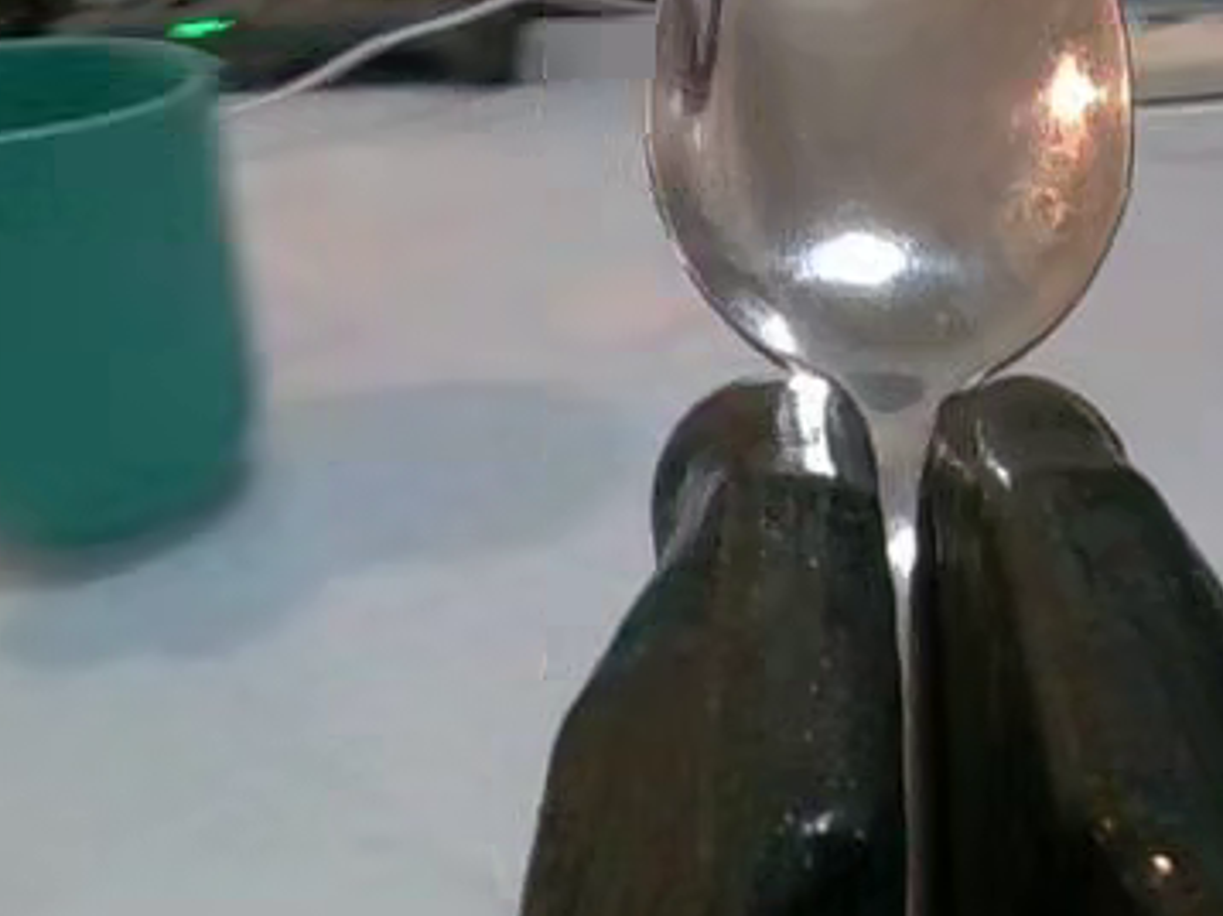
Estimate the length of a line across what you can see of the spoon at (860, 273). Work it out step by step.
True size: about 3.3 cm
Opposite edges: (691, 273), (1094, 273)
Size in pixels = 1094 - 691 = 403 px
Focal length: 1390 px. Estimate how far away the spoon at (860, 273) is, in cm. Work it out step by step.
Depth = focal length * true size / size in pixels = 1390 * 3.3 / 403 = 11.4 cm
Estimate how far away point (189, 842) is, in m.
0.220
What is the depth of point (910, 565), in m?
0.089
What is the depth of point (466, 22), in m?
0.561
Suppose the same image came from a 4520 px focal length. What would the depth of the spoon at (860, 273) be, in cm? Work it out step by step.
Depth = focal length * true size / size in pixels = 4520 * 3.3 / 403 = 37.0 cm
